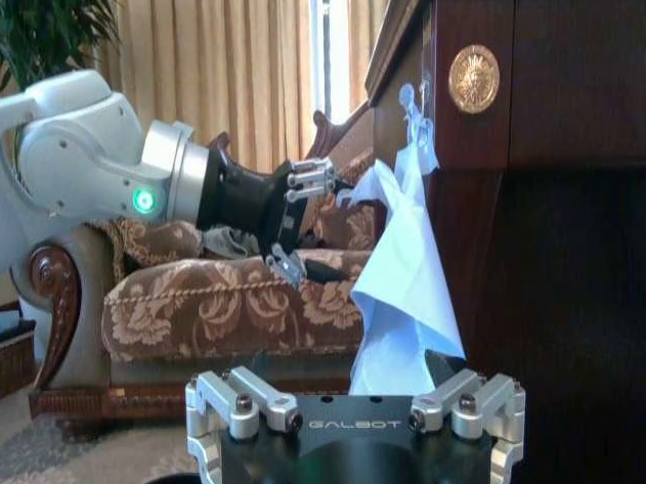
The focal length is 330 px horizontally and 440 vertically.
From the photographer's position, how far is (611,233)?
31.9 centimetres

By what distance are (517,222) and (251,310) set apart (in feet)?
2.768

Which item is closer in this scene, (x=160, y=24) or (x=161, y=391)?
(x=161, y=391)

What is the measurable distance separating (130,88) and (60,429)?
6.321ft

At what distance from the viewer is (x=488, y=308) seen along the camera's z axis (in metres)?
0.331

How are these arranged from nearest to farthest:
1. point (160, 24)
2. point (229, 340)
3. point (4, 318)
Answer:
point (229, 340), point (4, 318), point (160, 24)

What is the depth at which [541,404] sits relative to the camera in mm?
336

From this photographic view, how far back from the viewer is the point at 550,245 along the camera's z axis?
32.0 cm

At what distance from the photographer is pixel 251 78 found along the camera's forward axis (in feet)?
8.190

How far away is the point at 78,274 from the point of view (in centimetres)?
110.6

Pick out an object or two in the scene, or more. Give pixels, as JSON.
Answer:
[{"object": "hanging bag", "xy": [405, 279]}]

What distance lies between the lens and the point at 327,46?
249.4cm

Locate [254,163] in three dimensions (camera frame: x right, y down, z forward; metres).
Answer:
(-0.531, -0.459, 2.602)

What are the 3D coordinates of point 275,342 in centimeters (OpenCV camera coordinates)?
(-14.4, 23.2, 102.6)

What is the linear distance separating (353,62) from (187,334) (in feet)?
6.513

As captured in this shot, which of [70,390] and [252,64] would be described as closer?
[70,390]

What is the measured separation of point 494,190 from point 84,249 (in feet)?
4.092

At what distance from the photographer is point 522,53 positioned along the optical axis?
0.970ft
